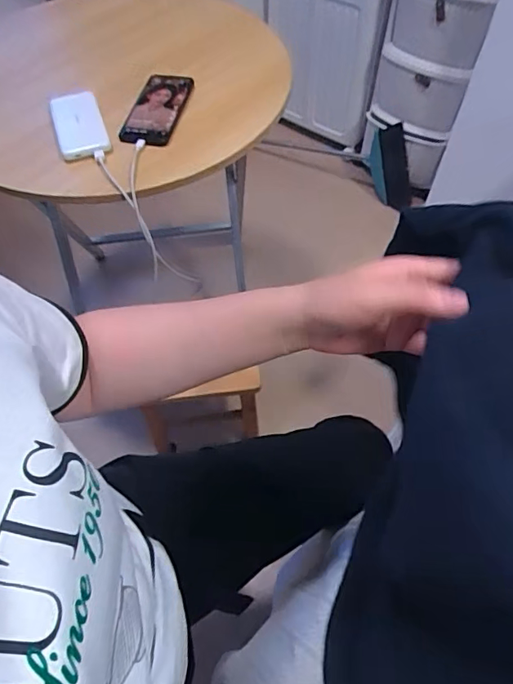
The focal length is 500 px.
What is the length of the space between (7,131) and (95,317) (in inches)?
20.65

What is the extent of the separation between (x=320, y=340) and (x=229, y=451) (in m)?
0.341

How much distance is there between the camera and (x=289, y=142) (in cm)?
188.9

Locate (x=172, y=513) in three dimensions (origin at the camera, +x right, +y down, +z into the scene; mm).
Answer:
(-107, 218, 638)

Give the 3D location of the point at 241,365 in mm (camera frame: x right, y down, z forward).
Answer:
(-13, 20, 420)

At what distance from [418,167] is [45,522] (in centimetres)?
169.9

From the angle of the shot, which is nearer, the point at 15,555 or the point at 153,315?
the point at 15,555

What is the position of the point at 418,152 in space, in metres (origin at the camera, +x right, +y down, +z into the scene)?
(0.528, -0.618, 1.631)

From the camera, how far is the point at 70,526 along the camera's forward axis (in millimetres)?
265

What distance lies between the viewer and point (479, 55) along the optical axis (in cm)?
134.3

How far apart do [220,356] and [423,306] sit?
0.169 m

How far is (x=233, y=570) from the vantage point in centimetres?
64.7

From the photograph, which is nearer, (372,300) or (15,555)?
(15,555)

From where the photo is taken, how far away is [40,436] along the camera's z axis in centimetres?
25.8

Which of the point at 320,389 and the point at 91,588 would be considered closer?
the point at 91,588

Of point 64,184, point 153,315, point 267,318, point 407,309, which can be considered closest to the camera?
point 407,309

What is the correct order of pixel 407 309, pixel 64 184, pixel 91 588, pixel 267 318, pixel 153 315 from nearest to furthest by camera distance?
pixel 91 588, pixel 407 309, pixel 267 318, pixel 153 315, pixel 64 184

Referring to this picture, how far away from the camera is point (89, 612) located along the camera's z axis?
26.8 cm

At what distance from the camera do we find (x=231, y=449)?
26.89 inches

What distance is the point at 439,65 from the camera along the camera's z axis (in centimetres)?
141.5

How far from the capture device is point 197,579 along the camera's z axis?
63.1 cm

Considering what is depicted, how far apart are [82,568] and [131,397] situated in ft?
0.634

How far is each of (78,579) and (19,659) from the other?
41mm
